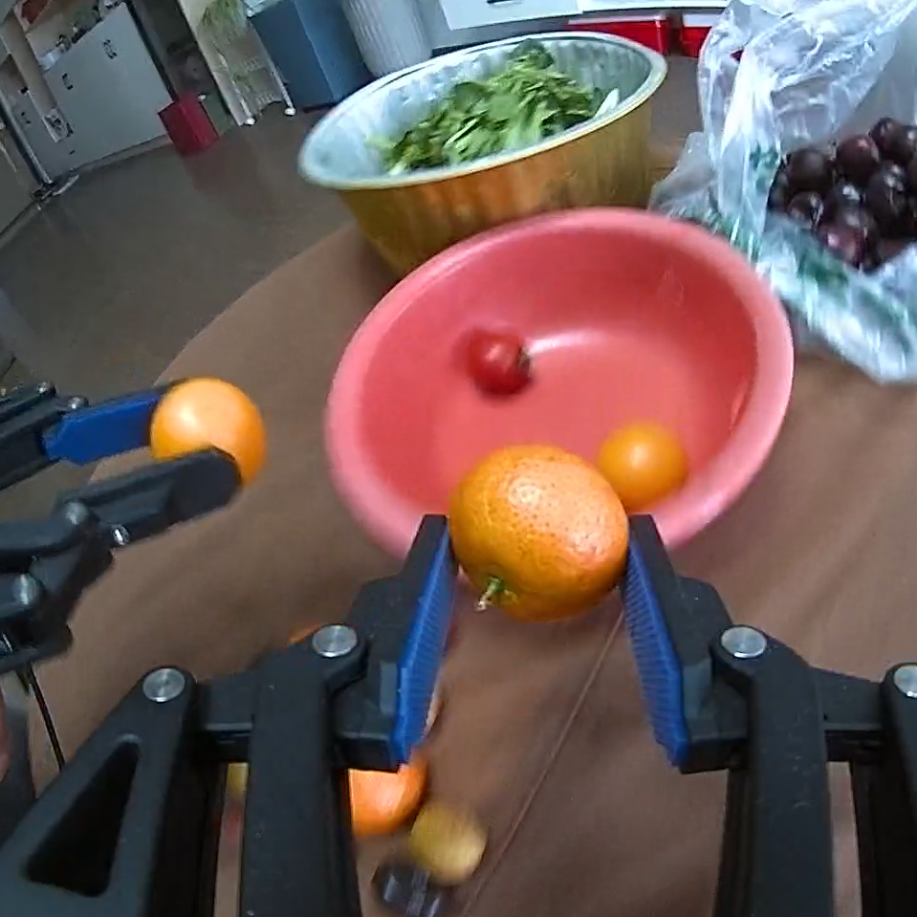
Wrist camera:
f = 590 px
### If the robot collected items in top-down order as shown in the photo, which of the orange at pixel column 535, row 524 or the dark round plum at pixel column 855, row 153 would be collected earlier? Return JSON.
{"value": "the dark round plum"}

### A pointer held at the dark round plum should indicate the red tomato at pixel column 498, row 360. Which way in the image does it aim horizontally, left or right? Return JSON.
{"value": "left"}

### Suppose the image is a map with north at the top. Is the red tomato at pixel column 498, row 360 north of the dark round plum? Return JSON.
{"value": "no"}

### Would pushing the dark round plum toward the orange at pixel column 535, row 524 send it rightward in this image? Return JSON.
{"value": "no"}

